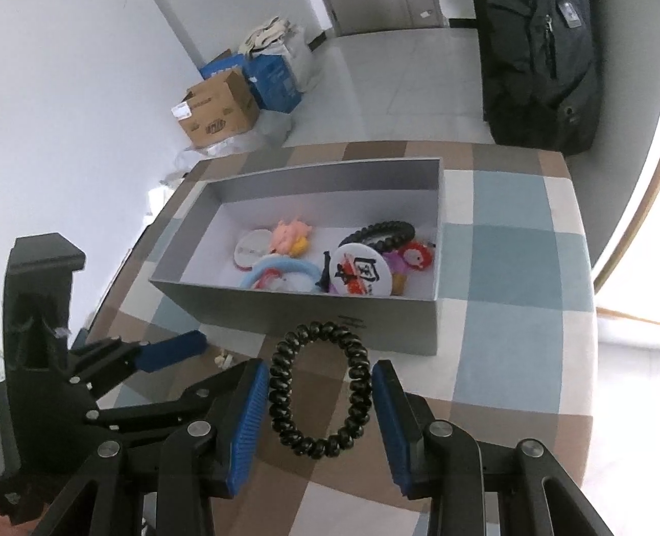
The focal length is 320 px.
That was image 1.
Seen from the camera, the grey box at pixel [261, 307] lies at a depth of 16.7 centimeters.
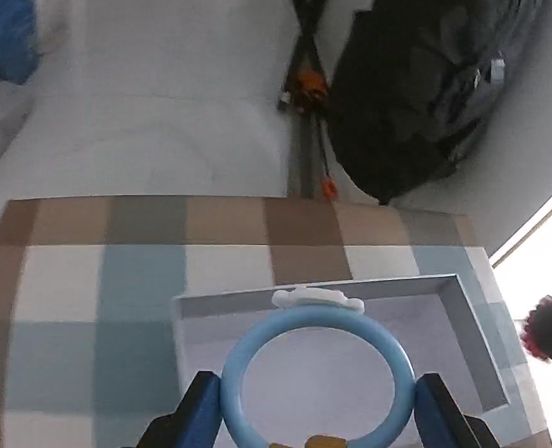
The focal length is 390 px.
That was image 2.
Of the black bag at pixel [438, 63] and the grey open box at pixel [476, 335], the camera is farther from the black bag.
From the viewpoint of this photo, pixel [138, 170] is 90.3 centimeters away.
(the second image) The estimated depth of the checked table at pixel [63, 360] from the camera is 21.2 centimeters.
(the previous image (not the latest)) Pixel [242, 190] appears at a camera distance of 23.5 centimeters.
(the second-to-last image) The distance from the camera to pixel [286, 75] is 123.8 centimeters.
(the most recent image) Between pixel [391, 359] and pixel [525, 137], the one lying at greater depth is pixel [525, 137].
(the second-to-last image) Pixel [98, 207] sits 84.2 centimeters from the camera.
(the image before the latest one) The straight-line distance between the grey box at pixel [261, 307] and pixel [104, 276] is 104.5 centimeters.
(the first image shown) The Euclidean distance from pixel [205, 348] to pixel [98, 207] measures 96.8 centimeters.
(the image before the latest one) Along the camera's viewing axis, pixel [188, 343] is 20.1 centimeters out.
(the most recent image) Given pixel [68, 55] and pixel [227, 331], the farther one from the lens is pixel [68, 55].
